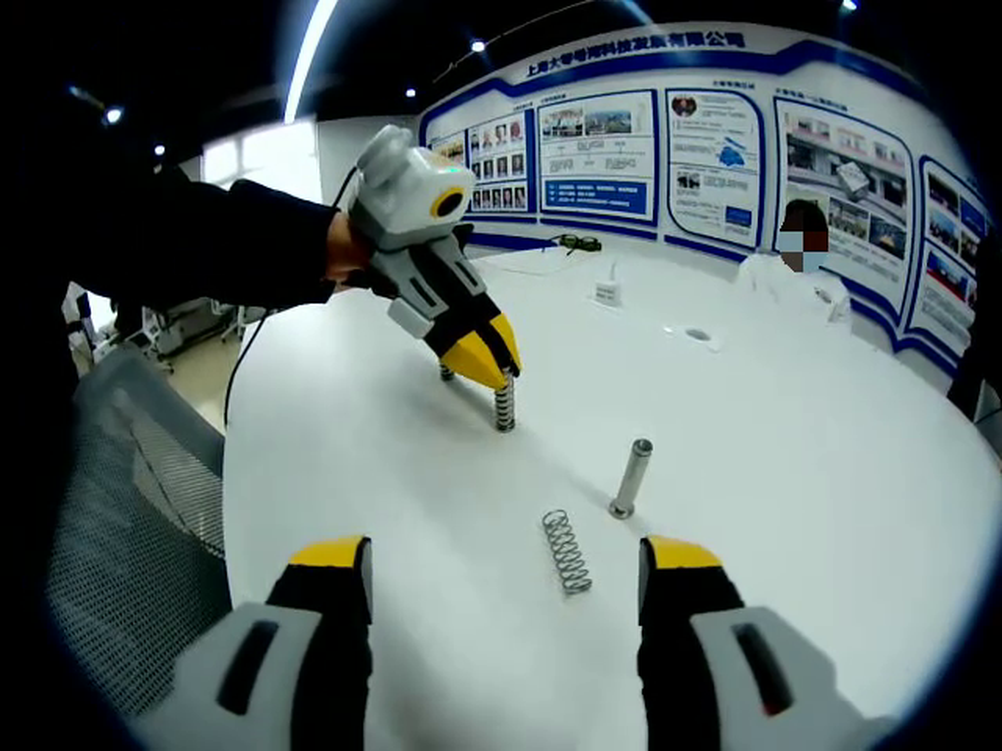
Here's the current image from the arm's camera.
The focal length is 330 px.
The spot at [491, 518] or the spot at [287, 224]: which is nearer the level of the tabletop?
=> The spot at [491, 518] is lower.
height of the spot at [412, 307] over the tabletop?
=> Its height is 109 millimetres.
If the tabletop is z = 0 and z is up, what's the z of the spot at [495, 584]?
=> It's 0 millimetres up.
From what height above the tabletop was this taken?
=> The camera is at 174 millimetres.
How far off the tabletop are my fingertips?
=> The tips are 54 millimetres up.
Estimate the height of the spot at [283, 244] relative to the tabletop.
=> Its height is 166 millimetres.
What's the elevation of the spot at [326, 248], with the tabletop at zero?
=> Its height is 153 millimetres.
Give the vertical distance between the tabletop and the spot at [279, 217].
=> Its height is 189 millimetres.
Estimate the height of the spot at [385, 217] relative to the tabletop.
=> Its height is 170 millimetres.
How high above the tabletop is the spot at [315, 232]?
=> It's 168 millimetres up.
